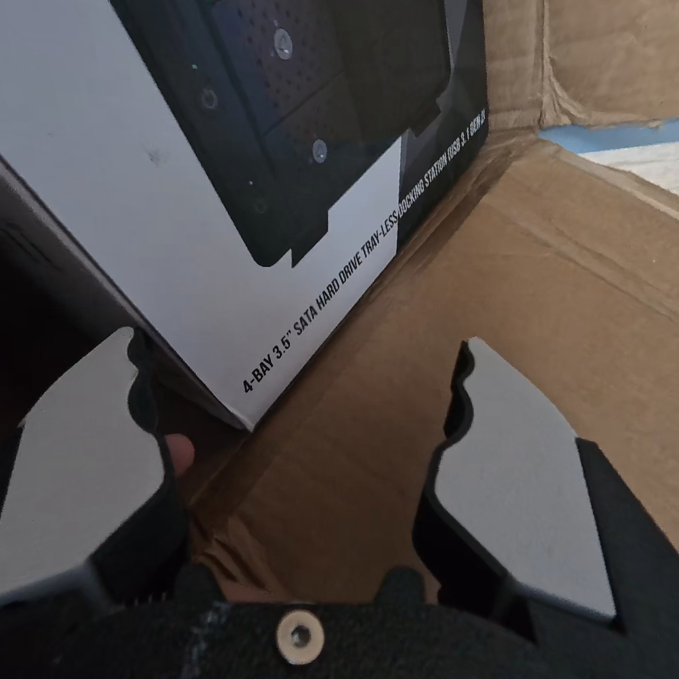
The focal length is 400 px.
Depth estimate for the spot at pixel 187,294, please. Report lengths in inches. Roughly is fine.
5 in.
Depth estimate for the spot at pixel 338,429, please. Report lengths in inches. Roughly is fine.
6 in.
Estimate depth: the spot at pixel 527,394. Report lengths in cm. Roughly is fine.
10 cm.
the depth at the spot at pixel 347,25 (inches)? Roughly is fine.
6 in.
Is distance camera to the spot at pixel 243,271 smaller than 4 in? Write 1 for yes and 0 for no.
0
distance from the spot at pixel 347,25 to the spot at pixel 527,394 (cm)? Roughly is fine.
15 cm.
